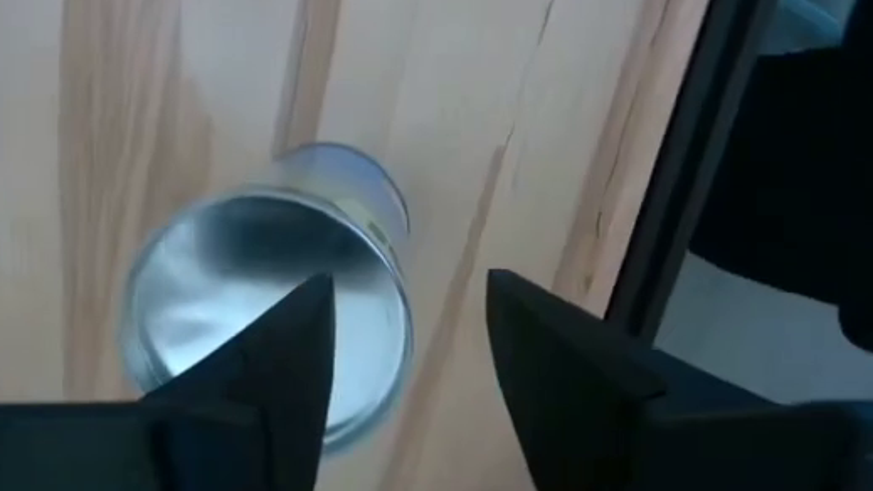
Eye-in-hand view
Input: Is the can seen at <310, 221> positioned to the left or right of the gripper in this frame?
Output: left
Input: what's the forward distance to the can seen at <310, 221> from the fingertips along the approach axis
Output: 0.8 cm
